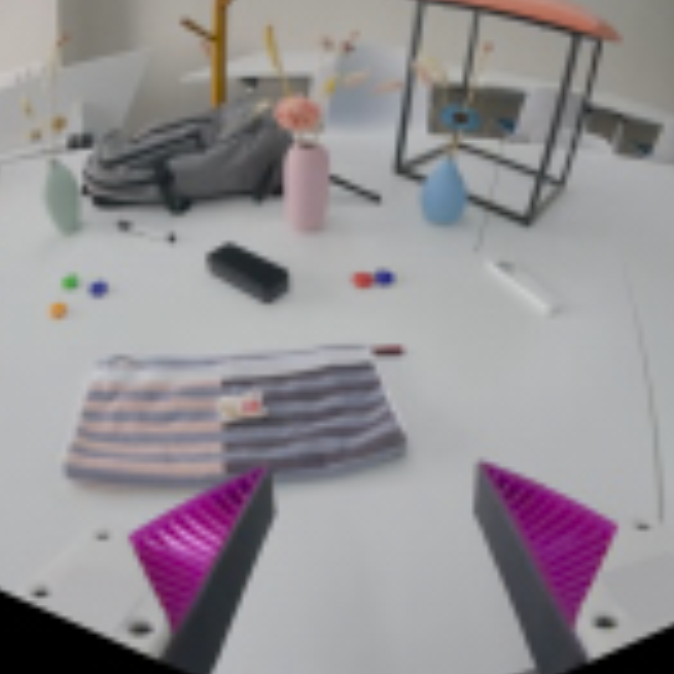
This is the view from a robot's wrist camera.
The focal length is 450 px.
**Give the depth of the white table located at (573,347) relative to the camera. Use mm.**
583 mm.

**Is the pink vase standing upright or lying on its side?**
Standing upright

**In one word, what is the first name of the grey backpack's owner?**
Unknown

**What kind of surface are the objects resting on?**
A plain white tabletop

